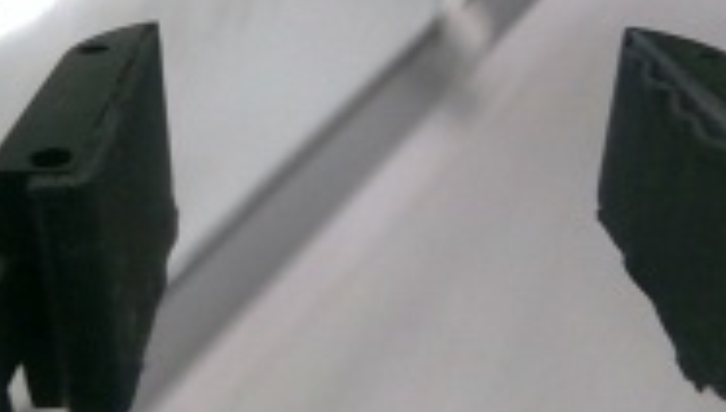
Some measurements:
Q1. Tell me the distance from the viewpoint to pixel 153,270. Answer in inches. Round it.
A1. 4 inches

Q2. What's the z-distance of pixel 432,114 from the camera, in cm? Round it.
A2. 30 centimetres

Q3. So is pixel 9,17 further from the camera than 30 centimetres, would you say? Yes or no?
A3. no

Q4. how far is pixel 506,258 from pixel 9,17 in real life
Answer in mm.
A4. 157 millimetres

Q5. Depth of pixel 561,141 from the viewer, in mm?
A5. 296 millimetres

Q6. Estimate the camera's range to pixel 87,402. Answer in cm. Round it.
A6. 9 centimetres

